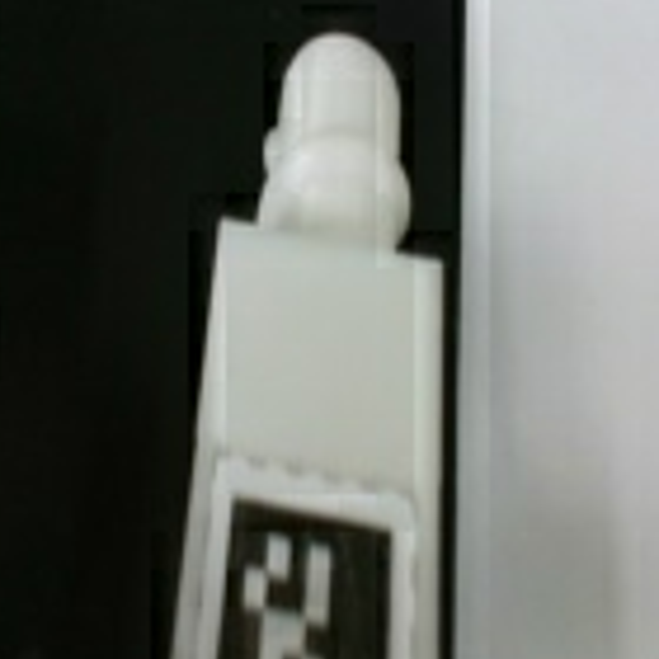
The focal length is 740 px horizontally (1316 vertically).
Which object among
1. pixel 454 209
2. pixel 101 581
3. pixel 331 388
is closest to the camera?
pixel 331 388

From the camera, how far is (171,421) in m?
0.12

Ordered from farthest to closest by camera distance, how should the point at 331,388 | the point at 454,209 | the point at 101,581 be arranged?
the point at 454,209
the point at 101,581
the point at 331,388

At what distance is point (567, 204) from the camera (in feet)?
0.47

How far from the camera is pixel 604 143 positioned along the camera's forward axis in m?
0.15

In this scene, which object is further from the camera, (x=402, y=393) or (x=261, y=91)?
(x=261, y=91)

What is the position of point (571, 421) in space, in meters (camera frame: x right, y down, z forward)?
(0.042, 0.009, 0.129)

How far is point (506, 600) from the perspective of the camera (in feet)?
0.39

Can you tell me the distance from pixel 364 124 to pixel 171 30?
5.3 cm

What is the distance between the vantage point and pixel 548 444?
12.8 cm

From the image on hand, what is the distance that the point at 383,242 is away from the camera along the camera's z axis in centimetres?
11.3

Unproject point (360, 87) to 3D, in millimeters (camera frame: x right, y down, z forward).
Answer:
(5, -22, 118)

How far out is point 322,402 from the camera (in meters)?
0.09

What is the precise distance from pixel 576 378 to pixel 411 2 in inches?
2.18

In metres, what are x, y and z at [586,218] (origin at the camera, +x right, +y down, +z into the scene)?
(0.048, -0.012, 0.142)

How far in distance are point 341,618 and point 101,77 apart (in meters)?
0.09

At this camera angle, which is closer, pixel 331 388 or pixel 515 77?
pixel 331 388

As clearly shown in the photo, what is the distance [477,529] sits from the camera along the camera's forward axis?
0.403ft

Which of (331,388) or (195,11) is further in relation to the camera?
(195,11)

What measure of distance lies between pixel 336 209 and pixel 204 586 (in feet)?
0.13

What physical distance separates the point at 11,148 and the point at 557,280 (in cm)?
10.3

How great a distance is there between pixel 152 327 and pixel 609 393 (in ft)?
0.26

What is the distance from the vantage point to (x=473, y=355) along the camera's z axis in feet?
0.43
